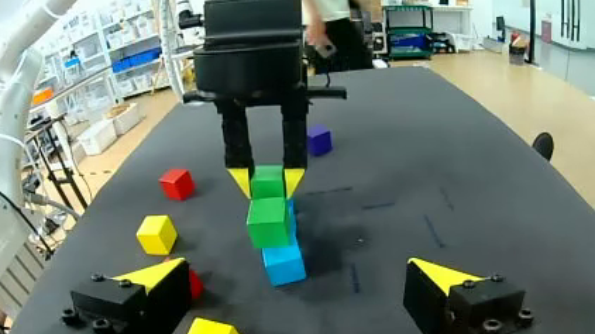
Moving at the same steady speed straight from the camera, which could the gripper reach first, the green cube @ 268,214 or the purple cube @ 319,134?
=> the green cube
Which direction, right or left, in the image should the red cube @ 178,186 be carried to place it onto the green cube @ 268,214?
=> right
To slide the red cube @ 178,186 toward the purple cube @ 319,134, which way do I push it, right or left, from the camera's view?
=> right
Using a depth slice that isolates whichever of the green cube @ 268,214 and the red cube @ 178,186 is nearer, would the slice exclude the red cube @ 178,186?
=> yes
